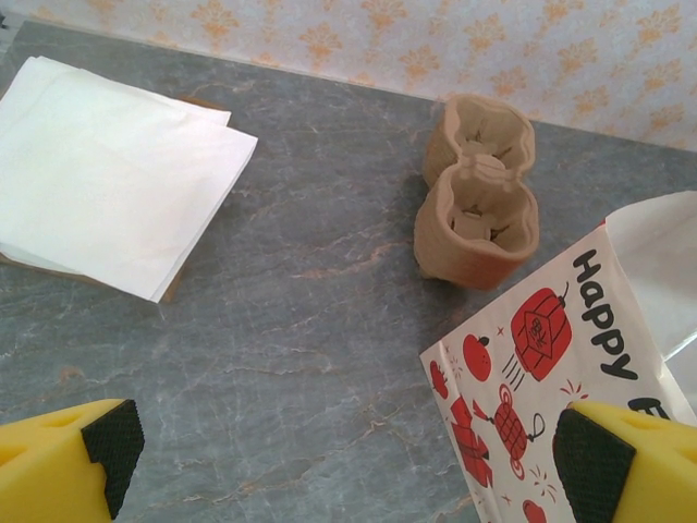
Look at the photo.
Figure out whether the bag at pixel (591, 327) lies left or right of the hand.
Should be right.
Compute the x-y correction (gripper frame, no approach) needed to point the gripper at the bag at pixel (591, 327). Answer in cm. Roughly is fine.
Move 12 cm to the right and 5 cm down.
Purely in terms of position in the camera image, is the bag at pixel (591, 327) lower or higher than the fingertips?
The bag at pixel (591, 327) is higher in the camera image.
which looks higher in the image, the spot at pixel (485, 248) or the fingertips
The spot at pixel (485, 248) is higher in the image.
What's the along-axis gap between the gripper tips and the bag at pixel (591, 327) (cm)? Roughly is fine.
That'd be 11 cm.
